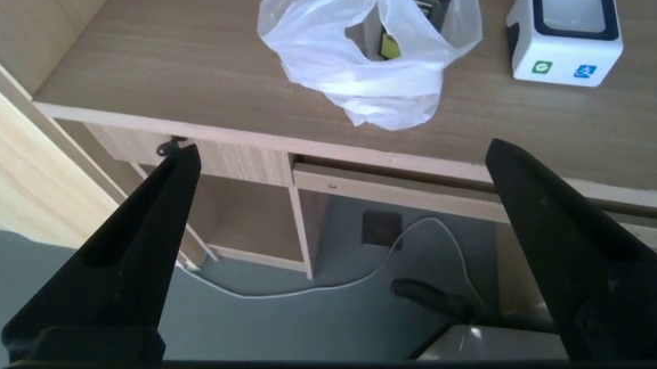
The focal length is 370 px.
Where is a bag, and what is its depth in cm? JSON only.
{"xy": [387, 90], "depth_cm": 37.0}
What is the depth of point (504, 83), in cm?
44.2
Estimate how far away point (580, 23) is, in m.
0.40
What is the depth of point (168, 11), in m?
0.54
